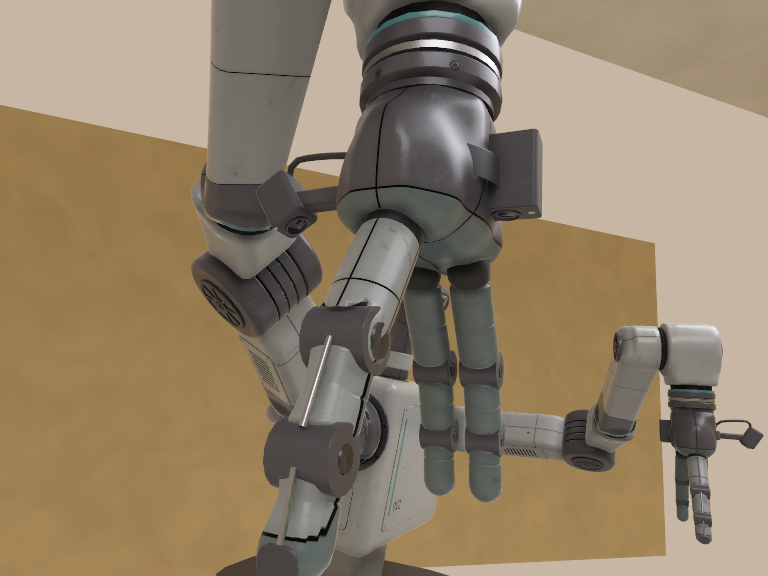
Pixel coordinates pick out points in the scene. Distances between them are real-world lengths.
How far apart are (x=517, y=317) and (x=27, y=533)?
153.51 inches

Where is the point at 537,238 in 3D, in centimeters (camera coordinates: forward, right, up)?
(507.0, 143.5, 46.3)

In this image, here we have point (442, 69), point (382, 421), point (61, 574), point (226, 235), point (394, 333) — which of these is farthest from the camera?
point (61, 574)

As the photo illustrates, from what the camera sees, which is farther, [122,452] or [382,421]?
[122,452]

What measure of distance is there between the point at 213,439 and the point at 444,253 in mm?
3905

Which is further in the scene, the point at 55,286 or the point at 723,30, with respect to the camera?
the point at 55,286

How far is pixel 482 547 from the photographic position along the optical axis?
436.1cm

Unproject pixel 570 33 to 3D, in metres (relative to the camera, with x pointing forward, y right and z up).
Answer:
(2.579, 0.887, 1.210)

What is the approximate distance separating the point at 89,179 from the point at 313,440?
422.1 centimetres

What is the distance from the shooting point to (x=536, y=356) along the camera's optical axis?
485.0 cm

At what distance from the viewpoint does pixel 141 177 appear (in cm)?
388.0

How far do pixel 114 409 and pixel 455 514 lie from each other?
8.729 ft

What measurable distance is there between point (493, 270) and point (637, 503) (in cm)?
253.5

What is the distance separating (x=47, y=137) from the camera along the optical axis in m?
3.701

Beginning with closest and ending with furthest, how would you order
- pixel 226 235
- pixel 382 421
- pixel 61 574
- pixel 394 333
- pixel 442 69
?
1. pixel 442 69
2. pixel 226 235
3. pixel 382 421
4. pixel 394 333
5. pixel 61 574

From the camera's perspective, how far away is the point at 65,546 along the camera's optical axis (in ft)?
11.020

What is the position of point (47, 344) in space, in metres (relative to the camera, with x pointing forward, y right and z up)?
(3.501, -2.172, -0.365)

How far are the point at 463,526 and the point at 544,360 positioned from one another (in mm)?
1586

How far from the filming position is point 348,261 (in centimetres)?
16.8

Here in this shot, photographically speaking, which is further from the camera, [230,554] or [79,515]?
[230,554]

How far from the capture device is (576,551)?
467.0 cm

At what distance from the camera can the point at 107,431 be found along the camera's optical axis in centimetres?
354.3

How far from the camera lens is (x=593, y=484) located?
484.6 centimetres
